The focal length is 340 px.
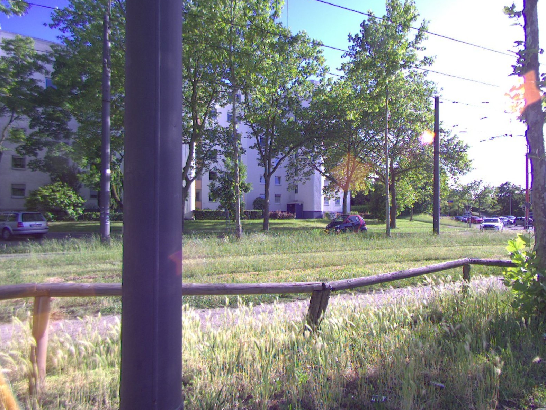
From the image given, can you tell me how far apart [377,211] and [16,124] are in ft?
145

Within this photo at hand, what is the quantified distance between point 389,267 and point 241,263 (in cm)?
361

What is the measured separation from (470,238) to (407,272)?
11.9m

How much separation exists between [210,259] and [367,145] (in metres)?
25.7

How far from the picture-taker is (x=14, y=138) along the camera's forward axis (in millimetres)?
30388

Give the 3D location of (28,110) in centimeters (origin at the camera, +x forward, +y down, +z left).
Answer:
(2642, -682, 1825)

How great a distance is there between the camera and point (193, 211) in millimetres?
40974

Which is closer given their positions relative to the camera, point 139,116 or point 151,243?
point 139,116

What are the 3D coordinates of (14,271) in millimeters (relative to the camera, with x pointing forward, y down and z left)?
(6802, 1247, 4980)

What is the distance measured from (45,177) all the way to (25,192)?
231 centimetres

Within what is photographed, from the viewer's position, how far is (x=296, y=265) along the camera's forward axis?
27.2 feet

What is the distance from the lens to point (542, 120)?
4.28 m

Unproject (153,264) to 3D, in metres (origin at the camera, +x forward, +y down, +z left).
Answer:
(7.97, 1.31, 2.74)

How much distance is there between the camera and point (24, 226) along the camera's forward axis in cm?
1805

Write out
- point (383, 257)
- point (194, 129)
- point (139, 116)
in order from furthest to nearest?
point (194, 129) > point (383, 257) > point (139, 116)

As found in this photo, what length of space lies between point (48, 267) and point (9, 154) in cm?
3528

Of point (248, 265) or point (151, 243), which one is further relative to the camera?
point (151, 243)

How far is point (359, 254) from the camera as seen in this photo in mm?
9958

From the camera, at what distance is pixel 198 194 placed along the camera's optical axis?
47089 mm

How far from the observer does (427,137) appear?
29.9m

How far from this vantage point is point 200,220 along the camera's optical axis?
1321 inches

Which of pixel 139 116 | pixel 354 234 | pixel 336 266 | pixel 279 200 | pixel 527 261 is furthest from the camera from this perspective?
pixel 279 200

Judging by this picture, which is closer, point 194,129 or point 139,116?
point 139,116
